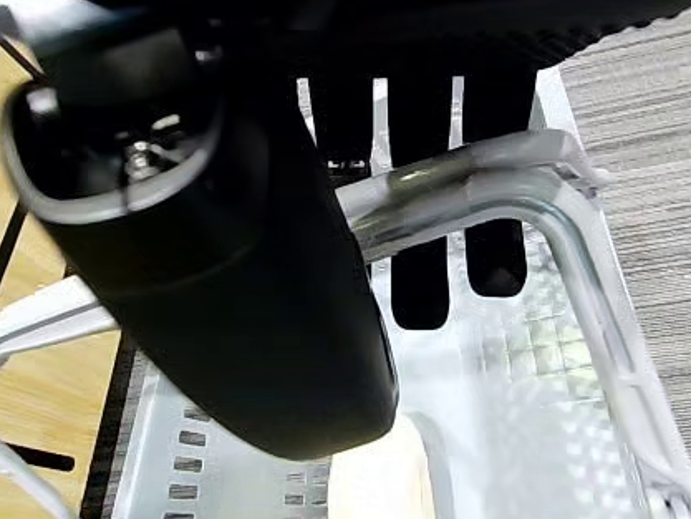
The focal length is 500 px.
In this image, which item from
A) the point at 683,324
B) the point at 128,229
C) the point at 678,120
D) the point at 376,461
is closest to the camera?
the point at 128,229

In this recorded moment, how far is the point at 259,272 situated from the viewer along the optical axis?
0.061 metres

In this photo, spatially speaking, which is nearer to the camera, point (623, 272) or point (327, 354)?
point (327, 354)

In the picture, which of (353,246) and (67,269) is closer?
(353,246)

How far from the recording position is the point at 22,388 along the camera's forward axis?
561 mm

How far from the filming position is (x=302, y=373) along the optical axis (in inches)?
2.85

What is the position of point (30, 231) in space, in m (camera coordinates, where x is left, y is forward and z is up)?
(0.363, 0.603, 0.034)

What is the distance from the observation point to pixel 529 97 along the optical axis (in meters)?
0.099

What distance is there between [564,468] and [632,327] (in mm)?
238

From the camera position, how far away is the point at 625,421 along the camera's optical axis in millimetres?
112

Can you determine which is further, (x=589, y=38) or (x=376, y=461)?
(x=376, y=461)

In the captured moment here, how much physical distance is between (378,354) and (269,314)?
0.077ft

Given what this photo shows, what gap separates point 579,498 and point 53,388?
55.8cm

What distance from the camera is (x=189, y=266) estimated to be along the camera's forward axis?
0.190 ft

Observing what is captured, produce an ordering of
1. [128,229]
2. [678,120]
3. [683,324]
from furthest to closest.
[678,120], [683,324], [128,229]

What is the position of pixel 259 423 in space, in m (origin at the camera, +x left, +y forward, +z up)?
(0.013, 0.078, -0.025)

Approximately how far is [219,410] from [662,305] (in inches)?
26.10

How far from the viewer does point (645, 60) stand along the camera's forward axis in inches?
31.16

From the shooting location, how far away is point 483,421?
1.132 feet

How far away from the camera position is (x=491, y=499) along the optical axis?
1.039 ft

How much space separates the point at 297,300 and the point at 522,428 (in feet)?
1.006

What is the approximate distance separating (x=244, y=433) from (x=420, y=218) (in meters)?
0.047

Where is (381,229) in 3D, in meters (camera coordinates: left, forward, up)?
(-0.007, 0.094, 0.006)
